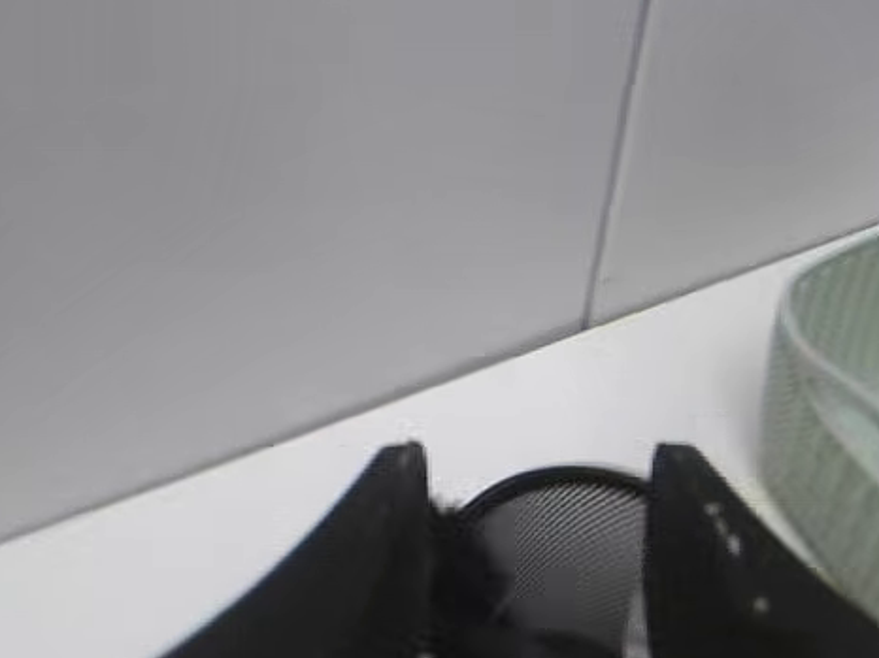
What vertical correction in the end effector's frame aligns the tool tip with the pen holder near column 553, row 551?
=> Move the gripper 77 mm down.
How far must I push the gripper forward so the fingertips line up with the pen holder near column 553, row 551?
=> Roughly 95 mm ahead of the tips.
